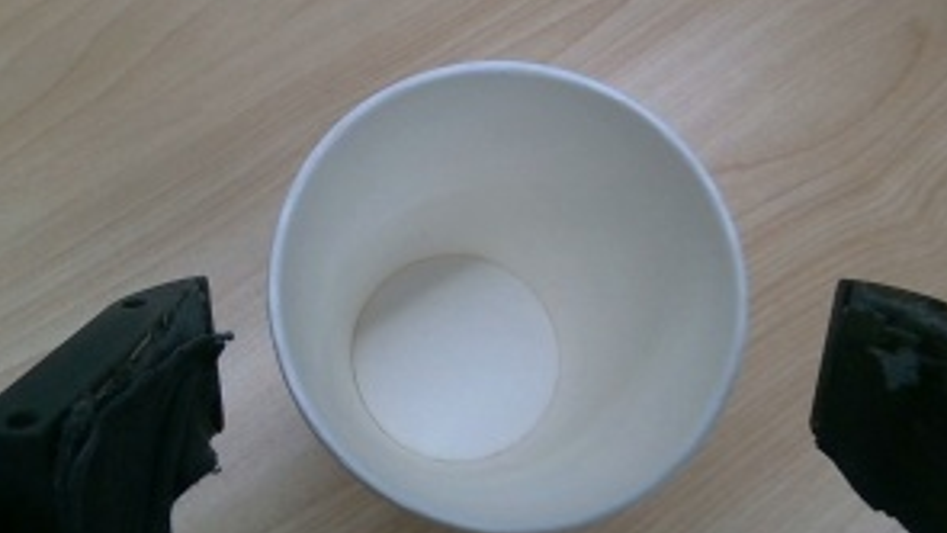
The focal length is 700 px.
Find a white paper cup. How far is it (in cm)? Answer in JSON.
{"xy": [508, 290], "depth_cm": 18.7}
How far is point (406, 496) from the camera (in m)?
0.096
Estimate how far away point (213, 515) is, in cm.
16.8
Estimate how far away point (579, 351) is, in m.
0.168
